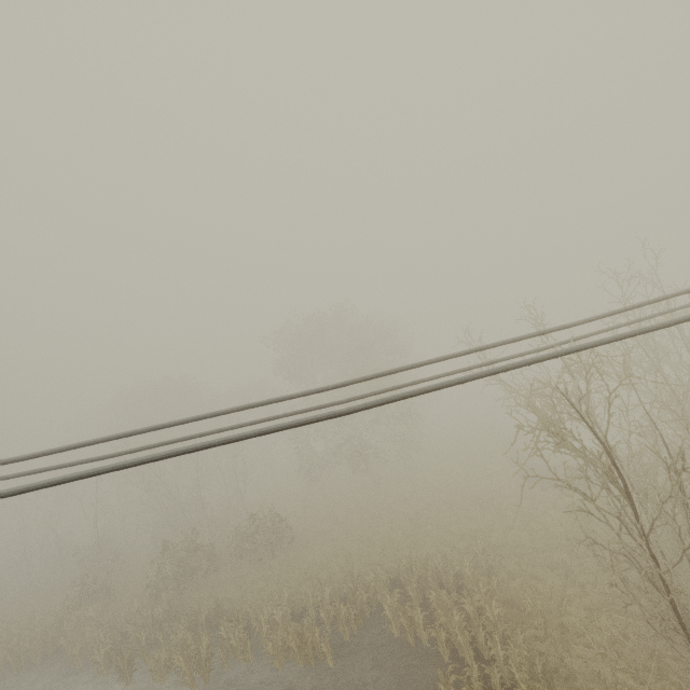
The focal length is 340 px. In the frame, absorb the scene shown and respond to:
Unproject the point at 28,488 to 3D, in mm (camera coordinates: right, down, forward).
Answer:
(-2961, 1347, 3229)

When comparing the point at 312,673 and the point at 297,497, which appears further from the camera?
the point at 297,497

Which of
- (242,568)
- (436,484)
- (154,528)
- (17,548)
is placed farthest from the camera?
(17,548)

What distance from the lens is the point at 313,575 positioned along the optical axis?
21.0 metres

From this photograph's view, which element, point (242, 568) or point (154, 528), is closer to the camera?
point (242, 568)

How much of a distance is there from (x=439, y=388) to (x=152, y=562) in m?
30.8

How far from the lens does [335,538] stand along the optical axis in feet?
80.0

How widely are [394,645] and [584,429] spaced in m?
27.6

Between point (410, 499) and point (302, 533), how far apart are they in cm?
900

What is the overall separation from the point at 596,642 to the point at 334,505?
21405 millimetres

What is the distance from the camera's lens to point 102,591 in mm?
25828

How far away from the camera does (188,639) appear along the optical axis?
17422mm

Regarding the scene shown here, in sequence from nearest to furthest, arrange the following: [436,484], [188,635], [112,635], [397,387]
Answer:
[397,387]
[188,635]
[112,635]
[436,484]

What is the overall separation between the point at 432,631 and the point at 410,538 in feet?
28.5

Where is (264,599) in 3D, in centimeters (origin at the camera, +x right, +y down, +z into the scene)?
(-470, 1492, 2019)

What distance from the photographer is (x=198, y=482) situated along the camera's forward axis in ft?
91.9

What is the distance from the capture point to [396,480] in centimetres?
3294

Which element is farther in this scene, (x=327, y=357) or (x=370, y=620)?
(x=327, y=357)
